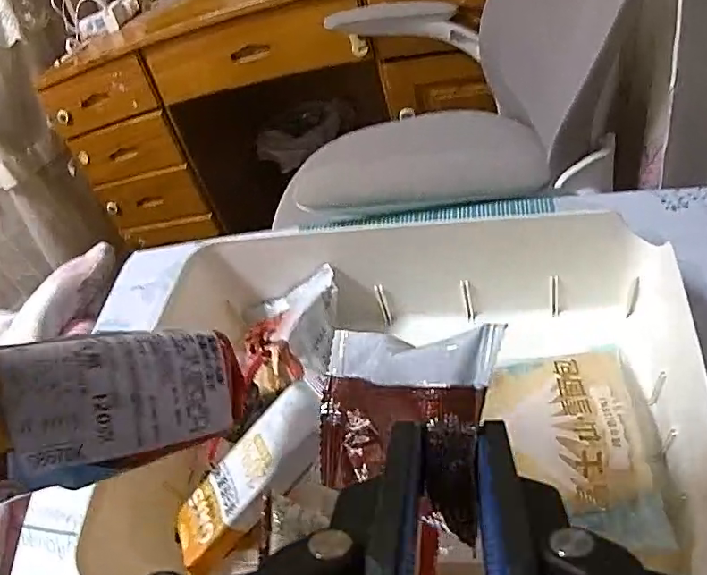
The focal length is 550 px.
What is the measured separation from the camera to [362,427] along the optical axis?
149mm

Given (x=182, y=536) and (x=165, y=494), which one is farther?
(x=165, y=494)

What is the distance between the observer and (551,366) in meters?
0.299

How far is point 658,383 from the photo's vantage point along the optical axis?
0.921ft

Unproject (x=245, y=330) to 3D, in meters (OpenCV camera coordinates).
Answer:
(-0.084, 0.032, 0.416)

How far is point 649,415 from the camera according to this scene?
270 mm

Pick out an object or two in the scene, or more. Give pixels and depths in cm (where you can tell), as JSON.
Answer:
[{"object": "wooden desk", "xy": [228, 36], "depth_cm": 99.2}, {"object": "bin", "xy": [676, 305], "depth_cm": 25.3}, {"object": "grey office chair", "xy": [533, 36], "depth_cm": 61.2}, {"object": "orange-and-white packet", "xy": [238, 493], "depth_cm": 25.1}, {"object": "dark red packet", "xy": [407, 413]}, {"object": "pale yellow packet", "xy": [577, 439], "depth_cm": 25.2}]

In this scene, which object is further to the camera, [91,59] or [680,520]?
[91,59]

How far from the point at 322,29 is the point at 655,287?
33.78 inches

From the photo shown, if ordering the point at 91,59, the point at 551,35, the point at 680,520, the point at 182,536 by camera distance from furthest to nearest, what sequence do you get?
the point at 91,59
the point at 551,35
the point at 182,536
the point at 680,520

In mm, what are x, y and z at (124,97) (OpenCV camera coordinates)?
(-534, -425, 1120)

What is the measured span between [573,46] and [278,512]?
0.508 m

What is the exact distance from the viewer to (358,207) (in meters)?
0.470

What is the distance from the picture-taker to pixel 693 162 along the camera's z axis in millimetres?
487

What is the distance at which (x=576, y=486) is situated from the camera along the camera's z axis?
237 mm

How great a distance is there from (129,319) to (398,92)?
29.58 inches

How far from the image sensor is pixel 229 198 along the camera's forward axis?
4.610 ft

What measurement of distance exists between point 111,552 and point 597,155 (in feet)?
1.890
